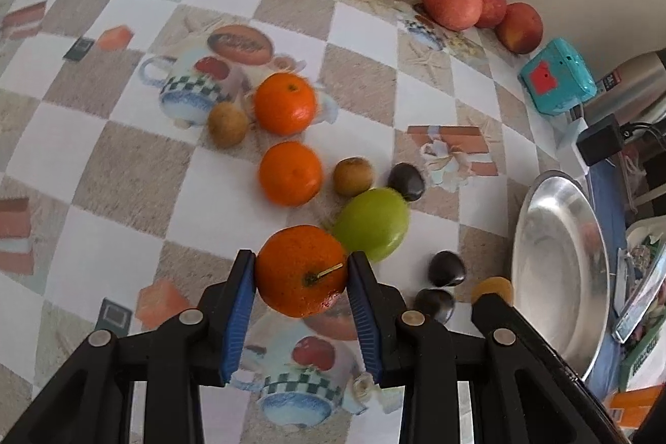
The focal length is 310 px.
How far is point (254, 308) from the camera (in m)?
0.162
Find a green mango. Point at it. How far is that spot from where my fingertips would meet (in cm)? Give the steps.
Where the fingertips would meet: at (297, 257), depth: about 13.1 cm
Green mango: at (372, 225), depth: about 16.3 cm
Forward = object depth - fingertip depth = 16.3 - 13.1 = 3.2 cm
Right of the fingertips: about 4.1 cm
Down from the fingertips: about -0.8 cm
Straight-line distance = sqrt(forward^2 + right^2 + down^2) = sqrt(3.2^2 + 4.1^2 + (-0.8)^2) = 5.3 cm
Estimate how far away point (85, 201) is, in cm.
15.6
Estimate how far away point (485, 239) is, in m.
0.219
